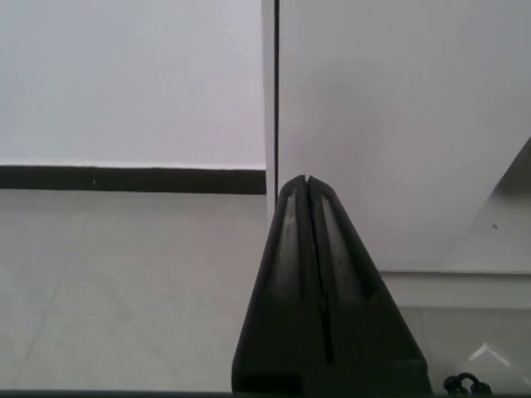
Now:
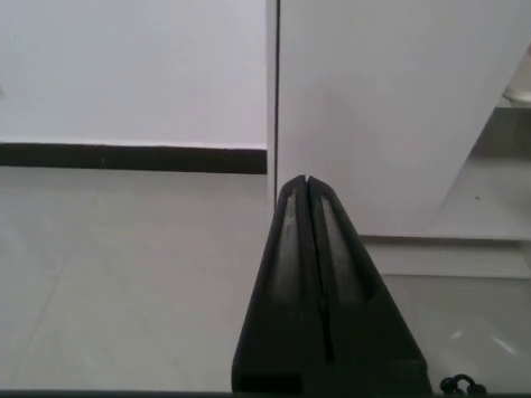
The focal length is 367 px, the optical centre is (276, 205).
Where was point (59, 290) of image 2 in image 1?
[47, 327]
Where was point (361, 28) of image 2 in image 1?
[373, 63]
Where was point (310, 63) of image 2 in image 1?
[314, 101]
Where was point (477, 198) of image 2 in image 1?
[496, 228]
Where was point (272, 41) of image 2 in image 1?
[270, 79]
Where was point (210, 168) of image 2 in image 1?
[207, 190]
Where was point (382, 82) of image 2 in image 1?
[397, 120]
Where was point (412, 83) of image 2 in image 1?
[432, 121]
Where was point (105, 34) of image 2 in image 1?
[91, 53]
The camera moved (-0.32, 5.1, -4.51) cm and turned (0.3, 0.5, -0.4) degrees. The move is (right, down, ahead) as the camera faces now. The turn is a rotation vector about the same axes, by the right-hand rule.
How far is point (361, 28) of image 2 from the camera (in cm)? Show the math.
Match in image 1: (373, 63)
Lens distortion: small
Without the rotation = (373, 63) rotated by (-0.3, -0.5, 0.4) degrees = (370, 66)
Shift in y = 66 - 28 = 38 px
Pixels from centre = 66 - 205 = -139 px
Depth = (focal length · move down - pixels from centre · move ahead) / shift = (367 · 5.1 - (-139) · (-4.51)) / 38 = (1871.7 - 626.89) / 38 = 1244.81 / 38 = 32.8 cm
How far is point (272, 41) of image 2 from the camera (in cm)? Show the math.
Match in image 1: (270, 79)
Lens distortion: small
Without the rotation = (270, 79) rotated by (-0.3, -0.5, 0.4) degrees = (268, 81)
Shift in y = 81 - 41 = 40 px
Pixels from centre = 81 - 205 = -124 px
Depth = (focal length · move down - pixels from centre · move ahead) / shift = (367 · 5.1 - (-124) · (-4.51)) / 40 = (1871.7 - 559.24) / 40 = 1312.46 / 40 = 32.8 cm
